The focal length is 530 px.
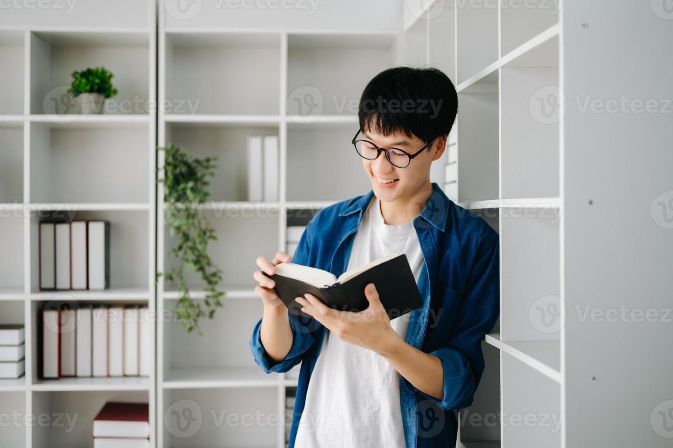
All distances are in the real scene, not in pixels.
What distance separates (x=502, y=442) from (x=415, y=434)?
8.2 inches

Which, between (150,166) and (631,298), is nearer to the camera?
(631,298)

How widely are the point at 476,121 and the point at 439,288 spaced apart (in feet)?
1.89

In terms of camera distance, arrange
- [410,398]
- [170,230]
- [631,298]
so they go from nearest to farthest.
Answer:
[631,298], [410,398], [170,230]

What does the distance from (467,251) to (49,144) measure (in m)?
1.94

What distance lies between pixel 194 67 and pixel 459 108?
1.35m

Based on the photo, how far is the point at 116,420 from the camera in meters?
2.16

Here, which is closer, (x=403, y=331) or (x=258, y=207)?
(x=403, y=331)

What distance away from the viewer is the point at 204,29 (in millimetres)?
2141

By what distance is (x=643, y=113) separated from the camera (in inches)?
38.6

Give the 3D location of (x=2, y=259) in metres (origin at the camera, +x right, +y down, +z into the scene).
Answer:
(-1.48, 0.16, 2.37)

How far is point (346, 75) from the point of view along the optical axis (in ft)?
8.09

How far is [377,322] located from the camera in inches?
45.5

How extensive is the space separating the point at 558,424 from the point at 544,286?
1.11 ft

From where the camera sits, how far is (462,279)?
1.34 meters

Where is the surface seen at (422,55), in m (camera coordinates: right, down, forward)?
(0.34, -0.67, 2.11)

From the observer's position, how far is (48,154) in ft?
7.68

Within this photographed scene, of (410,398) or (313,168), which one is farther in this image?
(313,168)

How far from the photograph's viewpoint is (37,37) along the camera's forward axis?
220 centimetres

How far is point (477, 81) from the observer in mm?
1495

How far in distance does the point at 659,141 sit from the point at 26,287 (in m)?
2.17

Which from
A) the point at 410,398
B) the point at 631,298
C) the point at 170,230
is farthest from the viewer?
the point at 170,230

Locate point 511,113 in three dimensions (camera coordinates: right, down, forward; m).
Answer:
(0.43, -0.27, 1.32)
